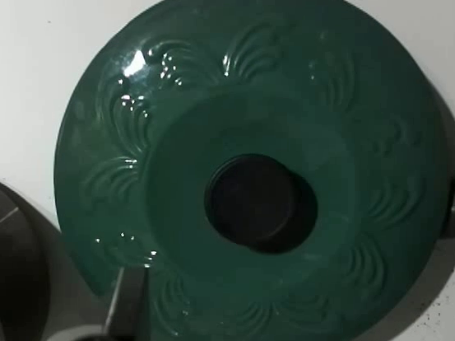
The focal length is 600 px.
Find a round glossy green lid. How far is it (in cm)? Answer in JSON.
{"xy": [253, 72], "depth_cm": 33.6}
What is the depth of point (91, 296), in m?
0.434
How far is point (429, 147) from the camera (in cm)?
35.1
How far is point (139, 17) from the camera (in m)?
0.344
